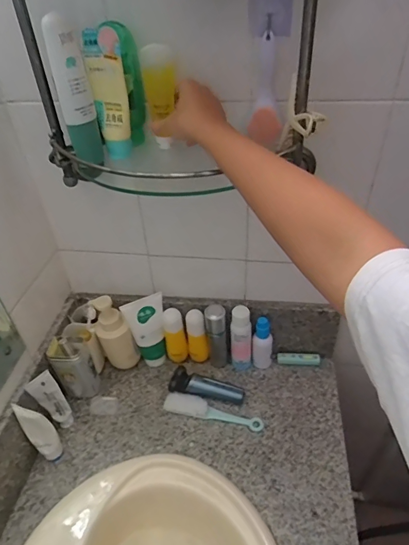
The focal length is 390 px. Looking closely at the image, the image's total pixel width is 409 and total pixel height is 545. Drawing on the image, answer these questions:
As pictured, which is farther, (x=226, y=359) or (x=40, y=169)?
(x=226, y=359)

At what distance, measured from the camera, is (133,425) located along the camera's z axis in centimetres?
78.9

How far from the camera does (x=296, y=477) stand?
27.51 inches

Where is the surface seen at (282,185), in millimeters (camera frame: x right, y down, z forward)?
(78, -88, 396)

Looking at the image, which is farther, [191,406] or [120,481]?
[191,406]

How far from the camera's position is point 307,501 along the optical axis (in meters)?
0.667

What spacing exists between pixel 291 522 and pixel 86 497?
1.152 feet

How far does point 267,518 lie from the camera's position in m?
0.652

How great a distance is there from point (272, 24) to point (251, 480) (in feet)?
2.375

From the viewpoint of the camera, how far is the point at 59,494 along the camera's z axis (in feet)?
2.300

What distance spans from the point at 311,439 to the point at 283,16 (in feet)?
2.302

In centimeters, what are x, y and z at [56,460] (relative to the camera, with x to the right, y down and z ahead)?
(-28.3, 36.1, 74.9)

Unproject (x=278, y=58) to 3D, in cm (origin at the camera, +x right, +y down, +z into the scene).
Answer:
(10.2, -29.2, 53.4)

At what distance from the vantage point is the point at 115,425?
79.7 cm

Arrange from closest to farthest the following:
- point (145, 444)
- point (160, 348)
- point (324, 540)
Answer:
point (324, 540)
point (145, 444)
point (160, 348)

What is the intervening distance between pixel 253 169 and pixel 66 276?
585mm

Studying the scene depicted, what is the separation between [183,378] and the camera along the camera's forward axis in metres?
0.823

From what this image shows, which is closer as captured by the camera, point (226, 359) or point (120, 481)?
point (120, 481)

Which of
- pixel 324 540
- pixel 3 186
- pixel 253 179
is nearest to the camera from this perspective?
pixel 253 179

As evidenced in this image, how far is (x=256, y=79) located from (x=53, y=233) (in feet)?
1.612

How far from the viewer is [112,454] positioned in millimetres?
750

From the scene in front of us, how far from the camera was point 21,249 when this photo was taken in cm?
74.6

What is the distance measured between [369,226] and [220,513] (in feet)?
1.848
